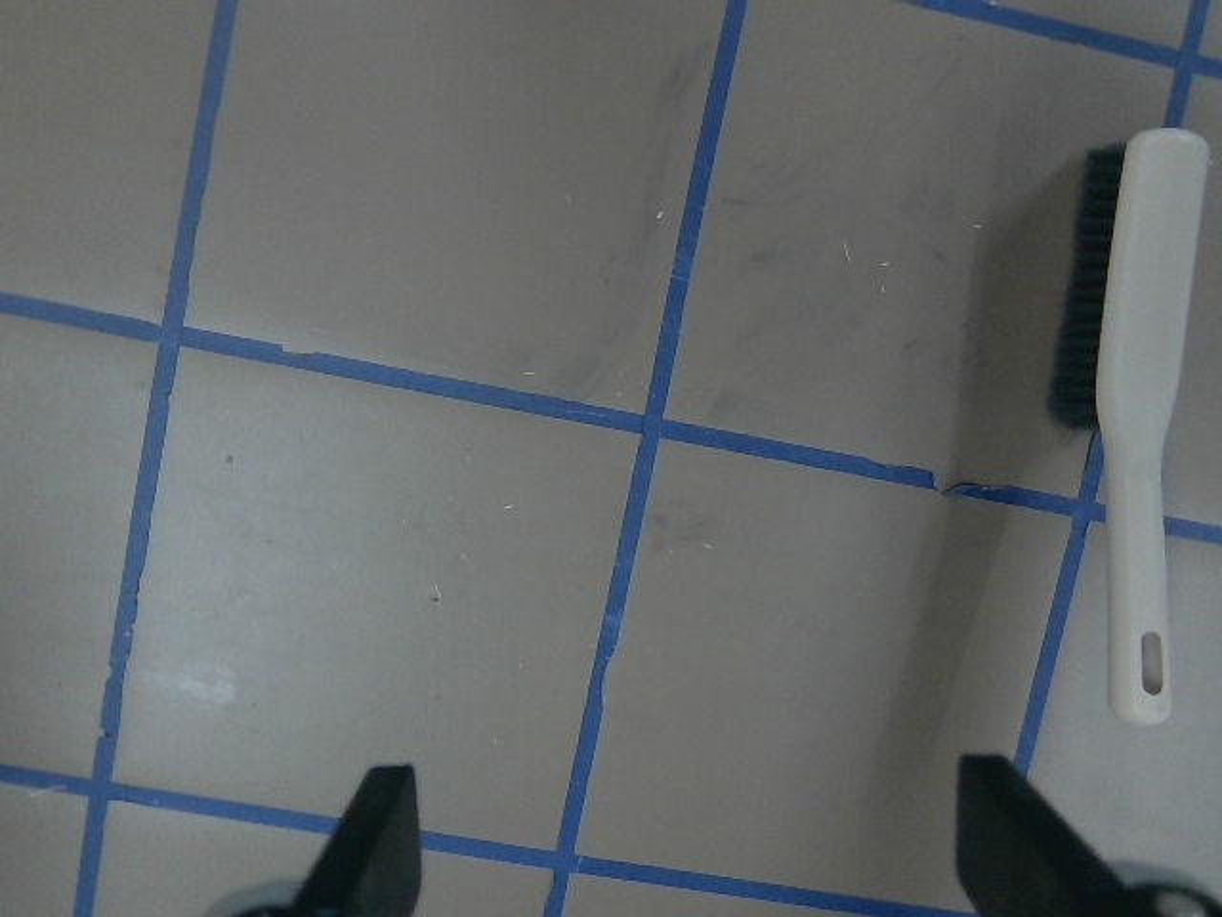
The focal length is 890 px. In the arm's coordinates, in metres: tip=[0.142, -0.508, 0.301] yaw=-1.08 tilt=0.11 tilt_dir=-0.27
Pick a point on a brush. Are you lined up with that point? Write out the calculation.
Brush: pixel (1142, 186)
Going straight down, the gripper lands at: (602, 557)
Offset right in the image: about 0.251 m
Offset up in the image: about 0.173 m
Image right, in the arm's axes = (cos(yaw), sin(yaw)) = (cos(-1.08), sin(-1.08)) = (0.471, -0.882)
Image up, in the arm's axes = (-sin(yaw), cos(yaw)) = (0.882, 0.471)
Move = offset right * image right + offset up * image up = 0.251 * (0.471, -0.882) + 0.173 * (0.882, 0.471) = (0.271, -0.140) m
Target = tip + move = (0.142, -0.508) + (0.271, -0.140) = (0.413, -0.648) m
Length of the move = sqrt(0.271^2 + (-0.140)^2) = 0.305 m
Lined up (within 0.02 m)? 0.305 >= 0.02, so no
